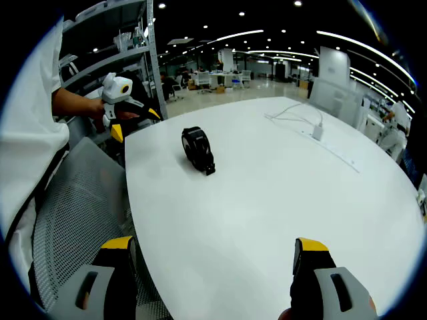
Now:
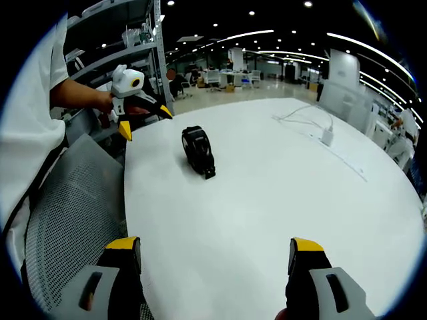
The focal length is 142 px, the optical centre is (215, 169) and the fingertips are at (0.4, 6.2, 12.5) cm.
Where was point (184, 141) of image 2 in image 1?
[184, 140]
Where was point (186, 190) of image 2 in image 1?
[187, 188]
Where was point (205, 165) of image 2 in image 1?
[205, 163]
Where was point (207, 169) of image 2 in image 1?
[207, 165]
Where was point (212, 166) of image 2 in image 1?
[212, 163]
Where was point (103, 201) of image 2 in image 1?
[107, 202]
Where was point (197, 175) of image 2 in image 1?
[198, 172]
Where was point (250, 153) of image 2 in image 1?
[247, 151]
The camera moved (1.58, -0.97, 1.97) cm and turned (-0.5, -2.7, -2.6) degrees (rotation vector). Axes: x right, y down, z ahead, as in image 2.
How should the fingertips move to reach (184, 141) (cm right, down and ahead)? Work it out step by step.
In image 1: (184, 140)
Lens distortion: small
Corrected for the turn = (184, 140) rotated by (0.5, 2.7, 2.6) degrees = (192, 138)
Disparity in x = 192 − 184 = 8 px, too small to triangulate
Depth ≈ 30.7 cm
Right of the camera ≈ -6.9 cm
Down from the camera ≈ -6.4 cm
From the fingertips = (right, down, depth) − fingertips = (-6.9, -6.4, 30.7) − (0.4, 6.2, 12.5) = (-7.3, -12.6, 18.2) cm
Is that point where the fingertips would close? no
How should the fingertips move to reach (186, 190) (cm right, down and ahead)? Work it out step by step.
In image 1: (187, 188)
Lens distortion: small
Corrected for the turn = (187, 188) rotated by (0.5, 2.7, 2.6) degrees = (193, 185)
Disparity in x = 193 − 186 = 7 px, too small to triangulate
Depth ≈ 26.0 cm
Right of the camera = (x − centre x) × depth / focal length = (186 − 215) × 26.0 / 142 = -5.3 cm
Down from the camera = (y − centre y) × depth / focal length = (190 − 169) × 26.0 / 142 = 3.8 cm
From the fingertips = (right, down, depth) − fingertips = (-5.3, 3.8, 26.0) − (0.4, 6.2, 12.5) = (-5.7, -2.4, 13.5) cm
Is that point where the fingertips would close? no
